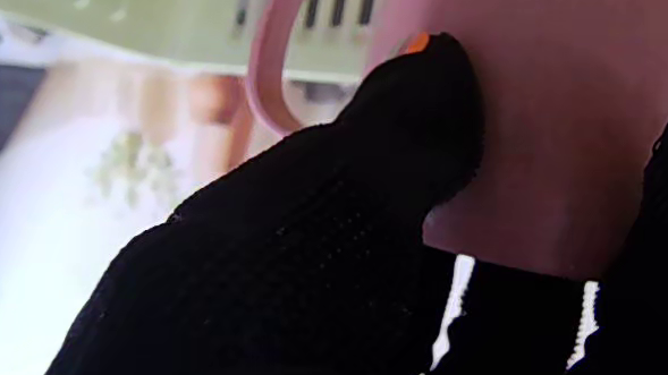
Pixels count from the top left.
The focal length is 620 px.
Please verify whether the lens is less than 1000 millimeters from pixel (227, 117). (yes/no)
yes
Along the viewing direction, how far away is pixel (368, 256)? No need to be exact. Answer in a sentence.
The depth is 79 millimeters.
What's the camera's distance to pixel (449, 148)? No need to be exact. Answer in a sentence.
That's 97 millimeters.
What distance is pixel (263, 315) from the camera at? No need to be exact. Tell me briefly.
Close to 69 millimeters.
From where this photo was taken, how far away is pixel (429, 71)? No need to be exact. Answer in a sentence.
Pixel (429, 71) sits about 101 millimeters away.
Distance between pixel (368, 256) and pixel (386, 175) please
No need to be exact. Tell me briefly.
approx 12 millimeters
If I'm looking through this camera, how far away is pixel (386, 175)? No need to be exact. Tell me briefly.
84 millimeters.
